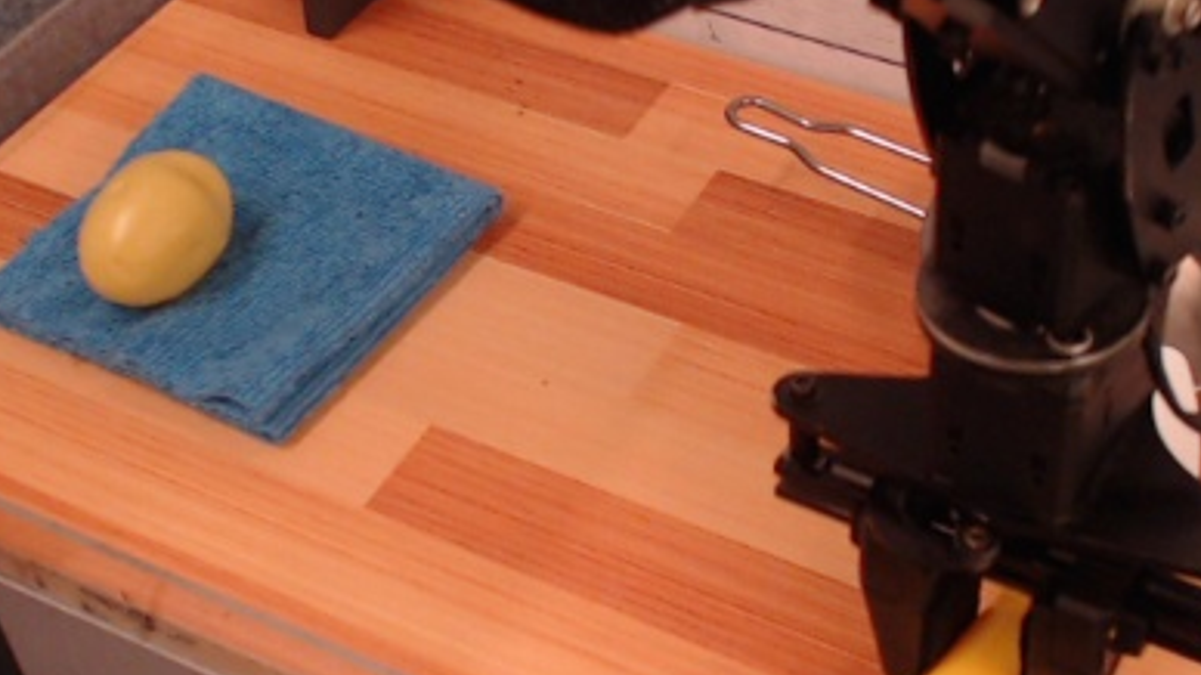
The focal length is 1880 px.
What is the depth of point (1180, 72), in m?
0.278
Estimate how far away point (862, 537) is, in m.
0.369
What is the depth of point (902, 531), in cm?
36.4
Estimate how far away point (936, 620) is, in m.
0.389
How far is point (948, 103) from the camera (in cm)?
31.4
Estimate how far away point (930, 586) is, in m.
0.377
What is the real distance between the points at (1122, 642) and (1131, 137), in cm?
12.1
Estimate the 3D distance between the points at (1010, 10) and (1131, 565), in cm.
13.8
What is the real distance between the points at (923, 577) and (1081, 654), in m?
0.035
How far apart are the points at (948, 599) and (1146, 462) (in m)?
0.059
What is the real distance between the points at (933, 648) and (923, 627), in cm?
1.3
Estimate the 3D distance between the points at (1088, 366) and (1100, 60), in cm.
6.3
